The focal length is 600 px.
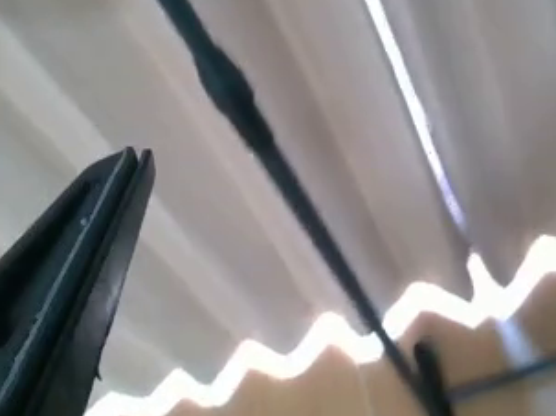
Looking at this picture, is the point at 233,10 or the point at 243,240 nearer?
the point at 233,10

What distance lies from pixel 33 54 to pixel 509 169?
610 millimetres

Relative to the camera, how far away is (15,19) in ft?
1.97

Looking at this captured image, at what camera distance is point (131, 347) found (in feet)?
3.39

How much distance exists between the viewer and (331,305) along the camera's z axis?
0.98 m

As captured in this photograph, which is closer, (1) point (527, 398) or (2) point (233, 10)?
(2) point (233, 10)

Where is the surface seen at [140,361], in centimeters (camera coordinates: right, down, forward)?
(-23.7, 26.8, 106.7)

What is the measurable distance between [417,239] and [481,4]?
37.4 centimetres

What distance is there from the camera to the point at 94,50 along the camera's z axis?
2.047ft

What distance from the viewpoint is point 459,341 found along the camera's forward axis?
1018mm

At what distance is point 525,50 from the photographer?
0.69 metres

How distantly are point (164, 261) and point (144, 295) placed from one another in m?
0.10

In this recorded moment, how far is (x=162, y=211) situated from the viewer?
80.9 centimetres

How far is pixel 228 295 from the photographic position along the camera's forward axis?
3.119 ft

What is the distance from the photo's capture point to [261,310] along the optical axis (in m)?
0.99

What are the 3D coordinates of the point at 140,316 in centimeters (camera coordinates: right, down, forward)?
(-21.8, 17.3, 97.9)

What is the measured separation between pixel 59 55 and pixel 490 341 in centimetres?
79.2

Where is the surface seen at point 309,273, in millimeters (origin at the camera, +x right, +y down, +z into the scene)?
(49, 101, 918)

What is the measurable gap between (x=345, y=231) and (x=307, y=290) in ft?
0.41

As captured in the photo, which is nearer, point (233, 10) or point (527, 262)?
point (233, 10)

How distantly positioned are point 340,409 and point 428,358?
17.8cm
